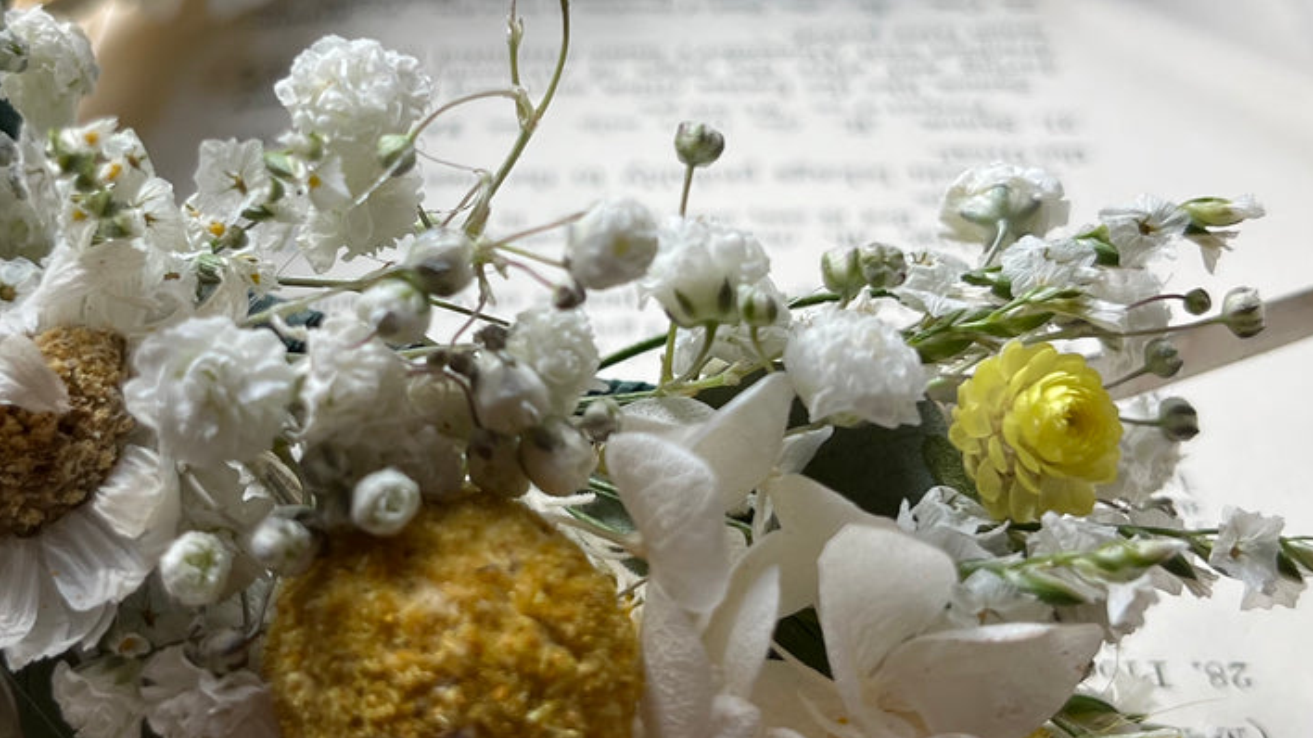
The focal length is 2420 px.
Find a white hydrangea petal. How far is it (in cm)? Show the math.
Location: (985, 675)
Opposite edges: (870, 692), (1098, 651)
Size in pixels = sqrt((1098 - 870)**2 + (692 - 651)**2) = 232 px
Real size ~ 1.5 cm
Depth = focal length * real size / size in pixels = 2420 * 1.5 / 232 = 15.6 cm
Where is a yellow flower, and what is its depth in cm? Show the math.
Location: (455, 679)
Opposite edges: (269, 635), (633, 718)
Size in pixels = sqrt((633 - 269)**2 + (718 - 635)**2) = 373 px
Real size ~ 2.4 cm
Depth = focal length * real size / size in pixels = 2420 * 2.4 / 373 = 15.6 cm
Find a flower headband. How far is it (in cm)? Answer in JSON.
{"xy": [318, 319], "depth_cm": 17.3}
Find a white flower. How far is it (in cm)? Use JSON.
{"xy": [737, 735], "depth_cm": 15.8}
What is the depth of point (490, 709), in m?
0.15
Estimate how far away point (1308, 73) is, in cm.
27.5
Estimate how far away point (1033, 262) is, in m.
0.18
